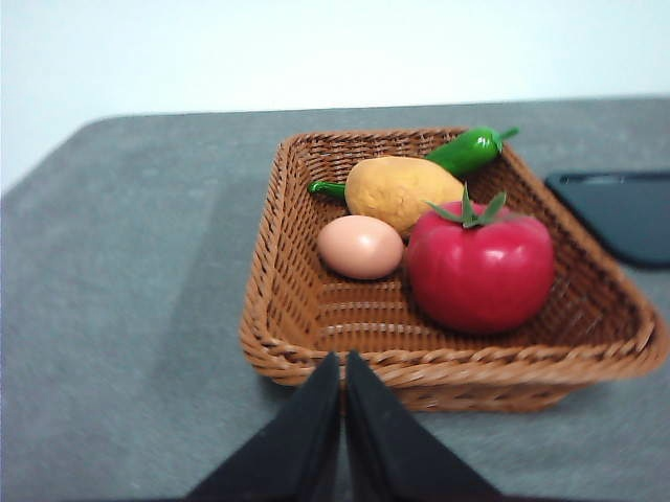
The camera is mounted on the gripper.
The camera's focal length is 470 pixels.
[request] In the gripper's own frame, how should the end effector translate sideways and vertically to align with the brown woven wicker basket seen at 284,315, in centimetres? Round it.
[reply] Left 3cm; down 5cm.
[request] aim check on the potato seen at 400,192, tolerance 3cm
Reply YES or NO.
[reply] NO.
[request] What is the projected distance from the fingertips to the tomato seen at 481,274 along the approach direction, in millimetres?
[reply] 120mm.
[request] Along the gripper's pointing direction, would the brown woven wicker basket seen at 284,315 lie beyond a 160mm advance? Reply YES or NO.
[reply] NO.
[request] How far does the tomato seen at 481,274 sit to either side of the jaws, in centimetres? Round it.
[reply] Right 7cm.
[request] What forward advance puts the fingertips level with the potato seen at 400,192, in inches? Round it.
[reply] 9in.
